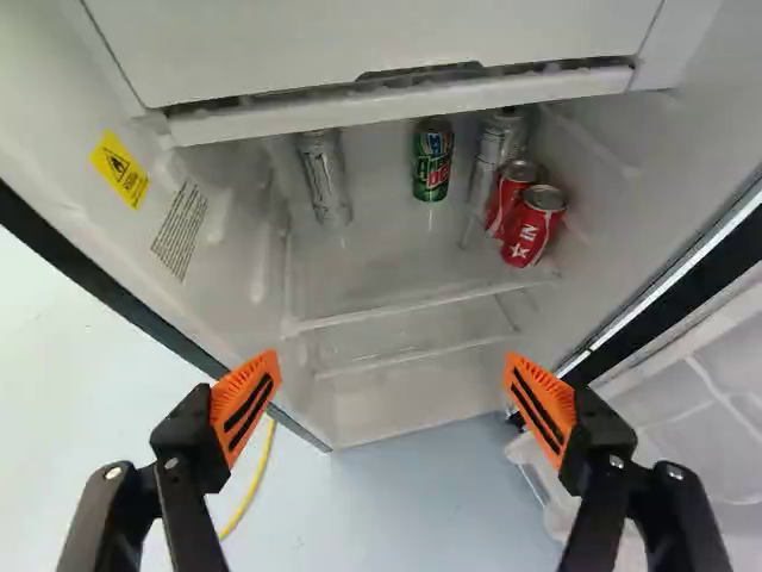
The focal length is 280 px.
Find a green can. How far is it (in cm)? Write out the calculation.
Position in the image: (432, 159)
Opposite edges: (412, 160), (451, 160)
Size in the image = 451 - 412 = 39 px
Actual size ≈ 6.4 cm
Distance = focal length × actual size / size in the image = 280 × 6.4 / 39 = 45.9 cm
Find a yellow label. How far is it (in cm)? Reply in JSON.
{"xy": [120, 168], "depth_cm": 14.8}
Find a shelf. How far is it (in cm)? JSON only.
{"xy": [369, 257], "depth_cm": 62.2}
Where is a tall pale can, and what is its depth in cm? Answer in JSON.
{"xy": [497, 148], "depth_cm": 39.7}
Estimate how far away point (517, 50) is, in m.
0.18
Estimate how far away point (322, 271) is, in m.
0.61
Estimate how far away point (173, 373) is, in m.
0.74
